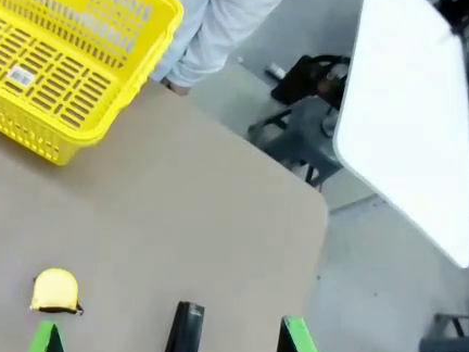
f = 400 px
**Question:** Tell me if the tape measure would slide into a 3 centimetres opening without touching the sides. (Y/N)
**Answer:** N

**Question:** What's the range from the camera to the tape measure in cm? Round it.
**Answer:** 49 centimetres

